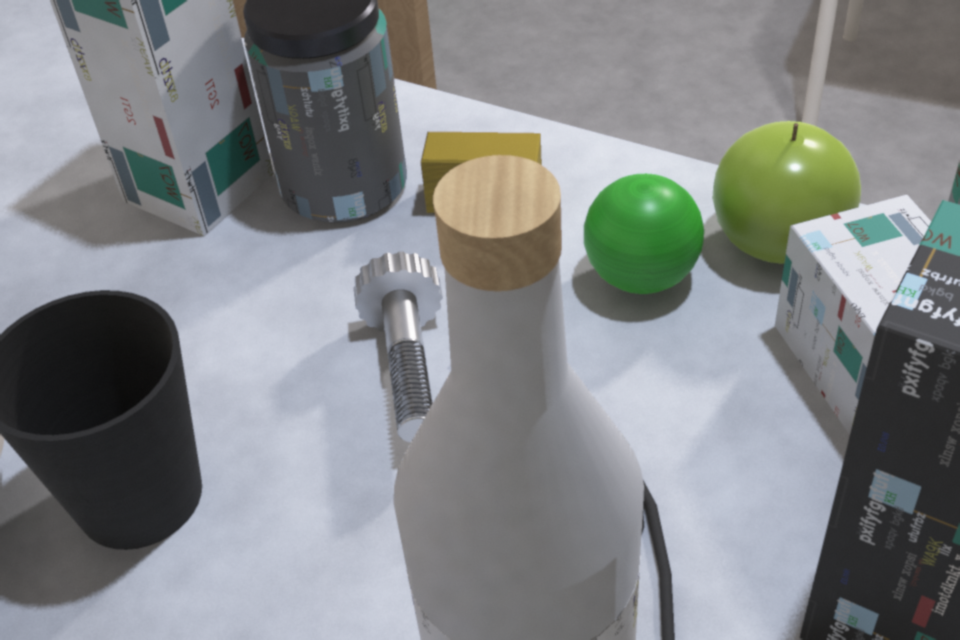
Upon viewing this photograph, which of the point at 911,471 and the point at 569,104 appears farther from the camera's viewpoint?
the point at 569,104

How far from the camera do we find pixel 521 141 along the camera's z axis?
715mm

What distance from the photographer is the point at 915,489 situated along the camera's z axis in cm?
42.2

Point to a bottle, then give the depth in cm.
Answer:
(515, 438), 31.8 cm

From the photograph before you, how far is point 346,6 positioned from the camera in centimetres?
66.0

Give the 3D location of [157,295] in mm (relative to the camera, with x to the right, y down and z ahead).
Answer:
(-190, -14, 704)

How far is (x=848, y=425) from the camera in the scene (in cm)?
59.8

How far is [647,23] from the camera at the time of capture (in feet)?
8.435

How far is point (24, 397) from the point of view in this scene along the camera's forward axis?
55.8 centimetres

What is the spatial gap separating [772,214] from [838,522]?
22.8 centimetres

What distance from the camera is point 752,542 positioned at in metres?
0.560

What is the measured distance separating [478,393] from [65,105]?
634mm

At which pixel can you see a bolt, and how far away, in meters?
[400,310], 0.635 meters

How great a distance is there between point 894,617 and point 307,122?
15.89 inches

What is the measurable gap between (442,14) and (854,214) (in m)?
2.156

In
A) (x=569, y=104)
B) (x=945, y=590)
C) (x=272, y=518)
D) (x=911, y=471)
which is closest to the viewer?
(x=911, y=471)

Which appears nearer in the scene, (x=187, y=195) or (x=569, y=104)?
(x=187, y=195)

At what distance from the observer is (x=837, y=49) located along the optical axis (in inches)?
96.77

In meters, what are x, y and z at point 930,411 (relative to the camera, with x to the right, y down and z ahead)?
(0.148, 0.030, 0.394)
